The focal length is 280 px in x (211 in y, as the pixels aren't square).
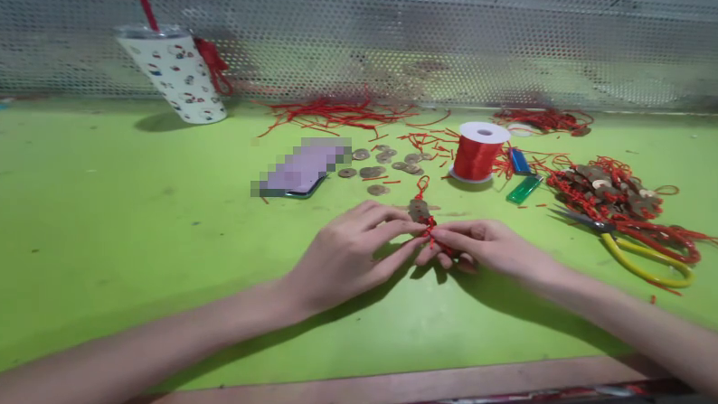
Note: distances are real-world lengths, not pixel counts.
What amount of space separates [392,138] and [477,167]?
7.28 inches

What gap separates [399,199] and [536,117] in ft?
1.359

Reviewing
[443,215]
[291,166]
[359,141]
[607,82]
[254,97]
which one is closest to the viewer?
[443,215]

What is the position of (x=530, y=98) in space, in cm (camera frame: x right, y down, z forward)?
(44.5, -36.1, 63.7)

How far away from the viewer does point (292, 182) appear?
409 mm

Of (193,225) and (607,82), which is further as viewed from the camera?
(607,82)

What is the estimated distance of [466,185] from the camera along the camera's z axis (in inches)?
15.39

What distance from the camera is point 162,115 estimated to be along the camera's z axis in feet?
1.983

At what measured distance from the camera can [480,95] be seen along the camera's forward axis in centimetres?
66.7

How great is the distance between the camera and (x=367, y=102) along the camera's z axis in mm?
599

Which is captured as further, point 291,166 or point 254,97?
point 254,97

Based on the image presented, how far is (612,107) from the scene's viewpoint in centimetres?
58.6

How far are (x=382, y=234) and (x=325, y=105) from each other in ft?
1.581

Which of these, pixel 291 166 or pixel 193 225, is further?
pixel 291 166

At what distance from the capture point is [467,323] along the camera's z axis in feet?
0.804

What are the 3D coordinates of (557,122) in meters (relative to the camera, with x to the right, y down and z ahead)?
(0.412, -0.220, 0.504)

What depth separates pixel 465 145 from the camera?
0.353 metres

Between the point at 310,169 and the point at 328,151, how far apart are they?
0.176 feet

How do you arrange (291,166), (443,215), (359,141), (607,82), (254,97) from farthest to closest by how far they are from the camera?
(607,82) > (254,97) > (359,141) > (291,166) > (443,215)

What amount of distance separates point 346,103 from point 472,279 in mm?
528

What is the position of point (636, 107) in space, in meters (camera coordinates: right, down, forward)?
(0.720, -0.323, 0.573)

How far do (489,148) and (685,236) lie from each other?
0.278 meters

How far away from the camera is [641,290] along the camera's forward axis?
0.793 ft
